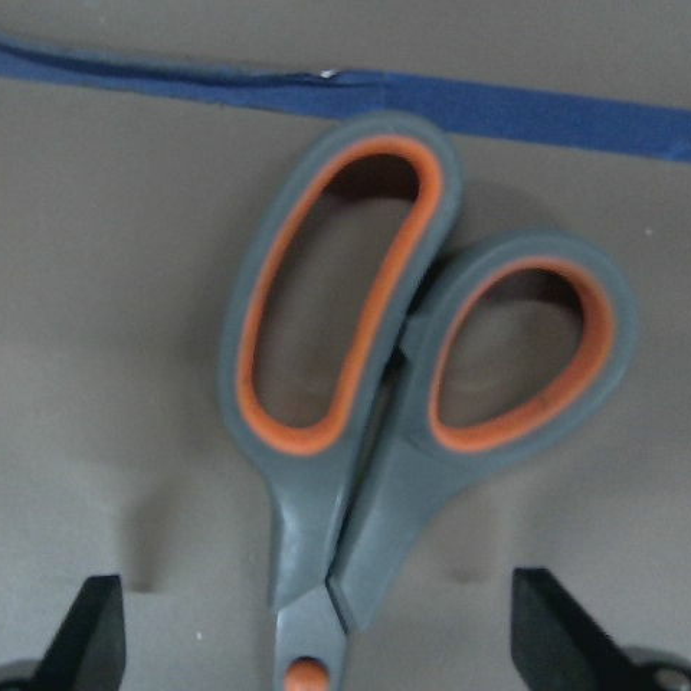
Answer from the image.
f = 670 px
What's the z-distance of the scissors near (339, 547) from the camera?
=> 143 millimeters
How far apart sideways are the gripper tips and the scissors near (339, 547), and in what direction?
=> 4 millimeters right
wrist cam says up or down from the tool axis for the scissors near (339, 547)?
=> up
